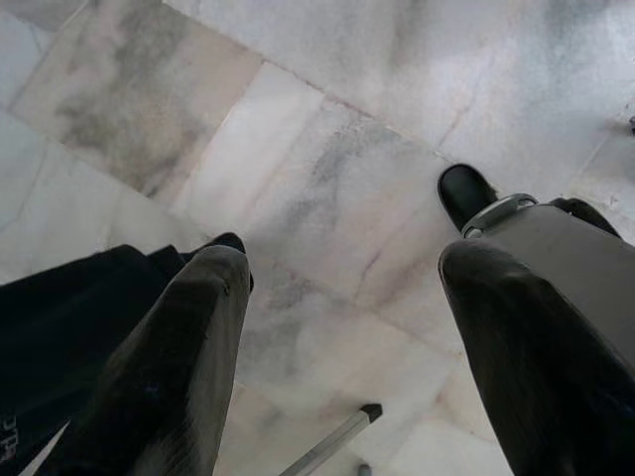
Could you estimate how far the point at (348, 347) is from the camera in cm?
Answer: 70.2 cm
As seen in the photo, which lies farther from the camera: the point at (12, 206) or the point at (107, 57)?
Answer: the point at (12, 206)
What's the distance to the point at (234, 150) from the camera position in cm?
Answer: 67.8 cm
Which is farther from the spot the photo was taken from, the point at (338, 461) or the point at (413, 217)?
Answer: the point at (338, 461)
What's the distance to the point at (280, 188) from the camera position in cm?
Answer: 67.4 cm
